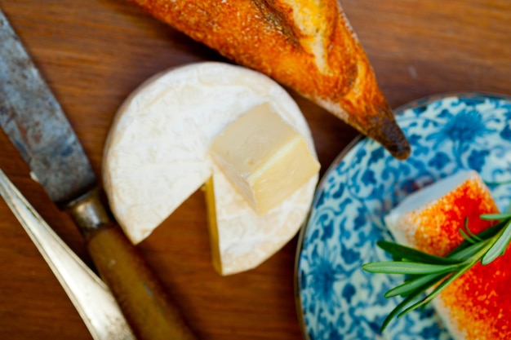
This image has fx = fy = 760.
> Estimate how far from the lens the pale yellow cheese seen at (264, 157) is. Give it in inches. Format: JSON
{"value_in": 14.0}
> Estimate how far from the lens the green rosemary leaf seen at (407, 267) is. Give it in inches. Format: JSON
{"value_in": 13.9}
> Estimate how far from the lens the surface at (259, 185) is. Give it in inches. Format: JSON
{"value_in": 14.2}
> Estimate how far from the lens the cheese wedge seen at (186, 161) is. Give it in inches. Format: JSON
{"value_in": 14.8}
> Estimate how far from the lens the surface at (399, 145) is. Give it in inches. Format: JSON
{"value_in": 15.4}
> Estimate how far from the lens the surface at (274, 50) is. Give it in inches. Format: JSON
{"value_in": 14.6}
